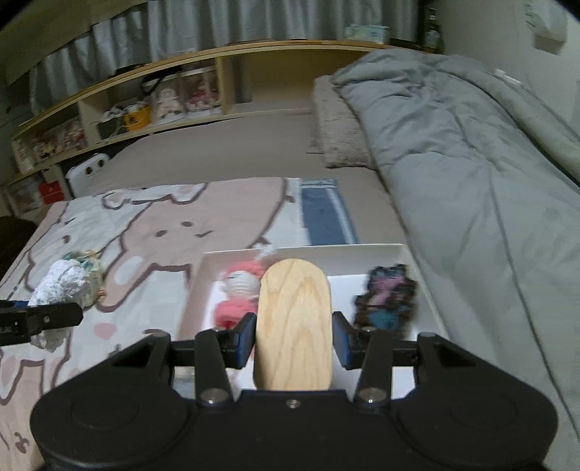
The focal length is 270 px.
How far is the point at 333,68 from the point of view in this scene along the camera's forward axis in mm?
1033

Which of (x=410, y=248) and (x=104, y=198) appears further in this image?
(x=104, y=198)

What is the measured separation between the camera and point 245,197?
511 mm

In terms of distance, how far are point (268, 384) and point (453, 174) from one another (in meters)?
0.442

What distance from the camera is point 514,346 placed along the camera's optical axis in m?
0.214

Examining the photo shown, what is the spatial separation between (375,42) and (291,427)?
1.186 metres

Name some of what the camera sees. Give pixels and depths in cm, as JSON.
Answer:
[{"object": "box", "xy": [363, 250], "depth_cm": 34.6}, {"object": "doll", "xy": [239, 290], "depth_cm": 30.0}]

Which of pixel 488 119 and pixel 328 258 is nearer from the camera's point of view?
pixel 328 258

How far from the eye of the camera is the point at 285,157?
0.713 metres

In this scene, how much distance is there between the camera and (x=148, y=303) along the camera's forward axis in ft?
1.116

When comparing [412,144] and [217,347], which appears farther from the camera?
[412,144]

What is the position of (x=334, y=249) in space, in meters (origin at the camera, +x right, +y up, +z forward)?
(0.049, 0.003, 0.345)

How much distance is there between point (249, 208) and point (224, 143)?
42.1 cm

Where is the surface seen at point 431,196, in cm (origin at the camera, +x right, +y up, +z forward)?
(21.9, 8.9, 39.2)

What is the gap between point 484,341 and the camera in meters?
0.254

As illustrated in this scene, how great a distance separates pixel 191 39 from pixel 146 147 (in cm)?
65.0

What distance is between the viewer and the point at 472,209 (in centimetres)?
33.0

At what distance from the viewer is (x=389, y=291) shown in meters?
0.270
